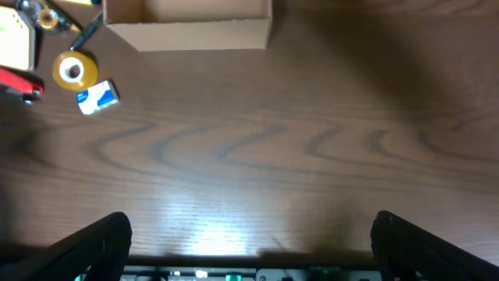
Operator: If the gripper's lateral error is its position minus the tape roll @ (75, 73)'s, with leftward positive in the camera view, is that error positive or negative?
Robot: negative
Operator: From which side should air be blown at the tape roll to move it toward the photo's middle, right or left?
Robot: left
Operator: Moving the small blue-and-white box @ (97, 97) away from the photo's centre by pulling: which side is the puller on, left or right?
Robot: left
